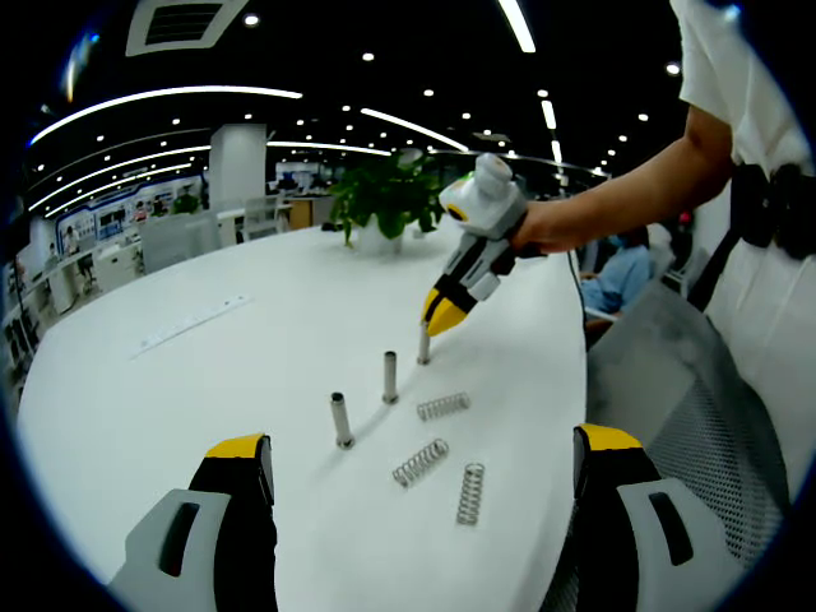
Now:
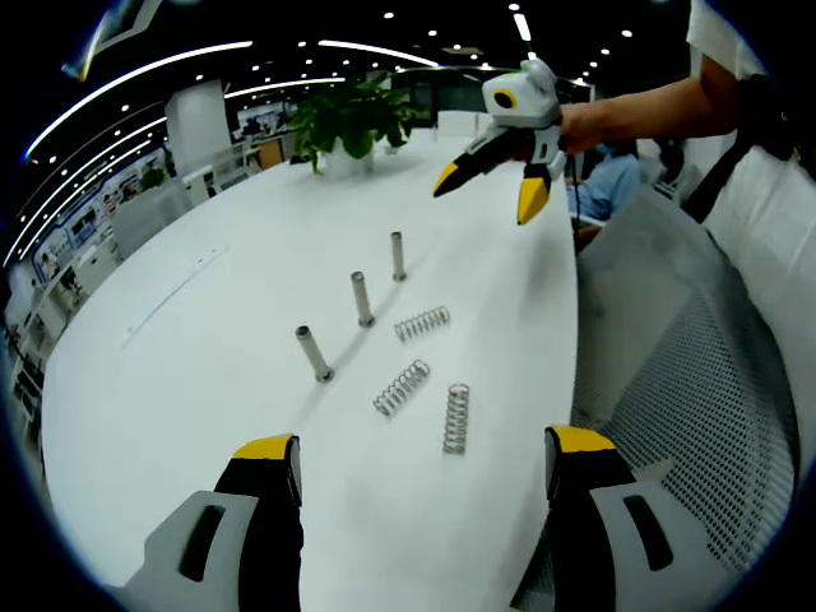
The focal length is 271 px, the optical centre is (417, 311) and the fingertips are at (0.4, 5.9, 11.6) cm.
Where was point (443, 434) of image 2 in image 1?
[457, 507]
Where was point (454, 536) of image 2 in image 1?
[461, 597]
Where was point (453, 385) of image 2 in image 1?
[469, 464]
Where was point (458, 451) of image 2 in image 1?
[471, 522]
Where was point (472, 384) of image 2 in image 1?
[486, 464]
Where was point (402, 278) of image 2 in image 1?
[425, 362]
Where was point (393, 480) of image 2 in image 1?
[406, 543]
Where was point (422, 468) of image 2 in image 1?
[437, 537]
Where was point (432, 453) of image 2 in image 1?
[447, 523]
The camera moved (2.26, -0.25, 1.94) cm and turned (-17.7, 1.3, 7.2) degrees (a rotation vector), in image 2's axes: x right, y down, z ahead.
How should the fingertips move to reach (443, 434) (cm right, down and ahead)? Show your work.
Match in image 1: (457, 507)
Lens distortion: too large to triangulate
Depth ~ 18.5 cm
Right of the camera ~ 1.9 cm
Down from the camera ~ 9.1 cm
Offset = (right, down, depth) - fingertips = (1.9, 9.1, 18.5) - (0.4, 5.9, 11.6) = (1.5, 3.2, 6.9) cm
If I closed now, would that point be between the fingertips? no
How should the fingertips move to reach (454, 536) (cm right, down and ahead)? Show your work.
Match in image 1: (461, 597)
Lens distortion: too large to triangulate
Depth ~ 12.9 cm
Right of the camera ~ 2.4 cm
Down from the camera ~ 14.5 cm
Offset = (right, down, depth) - fingertips = (2.4, 14.5, 12.9) - (0.4, 5.9, 11.6) = (2.0, 8.6, 1.3) cm
If I closed now, would that point be between the fingertips? no
